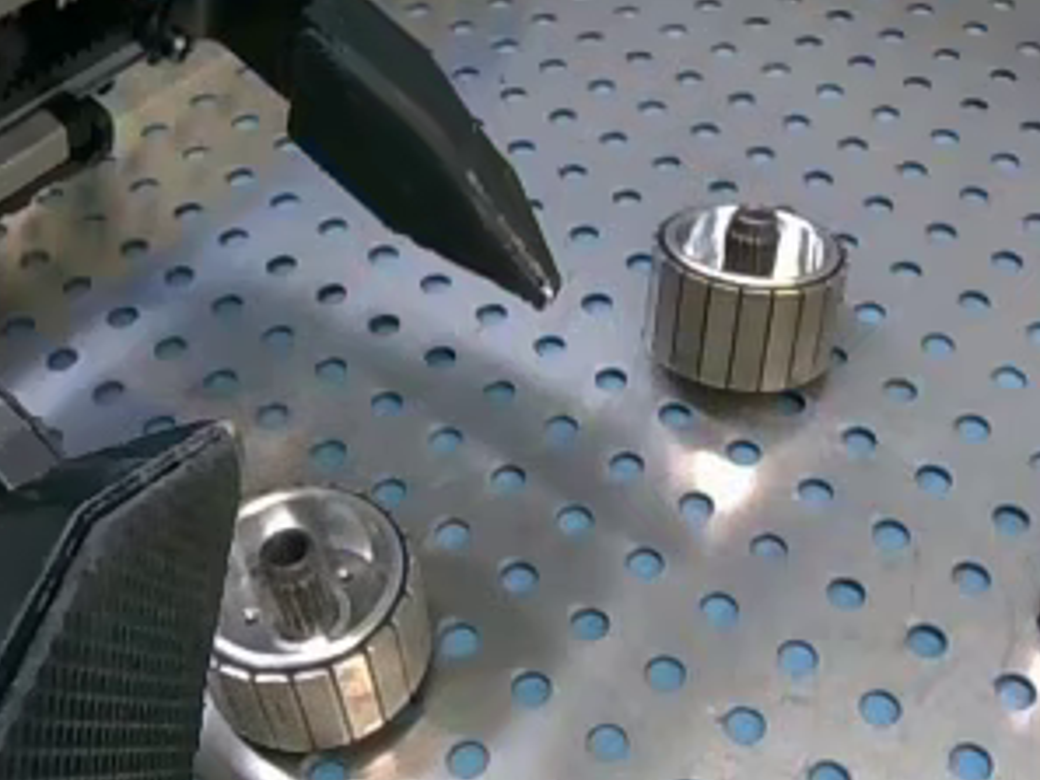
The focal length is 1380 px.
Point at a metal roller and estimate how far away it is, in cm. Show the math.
Pixel: (751, 281)
Endpoints: (738, 391), (753, 206)
Apparent span = sqrt((753 - 738)^2 + (391 - 206)^2) = 186 px
Physical span: about 3.3 cm
Depth = focal length * physical span / apparent span = 1380 * 3.3 / 186 = 24.5 cm
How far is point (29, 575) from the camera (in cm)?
7.3
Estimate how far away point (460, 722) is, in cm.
21.1
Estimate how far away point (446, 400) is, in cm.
25.9
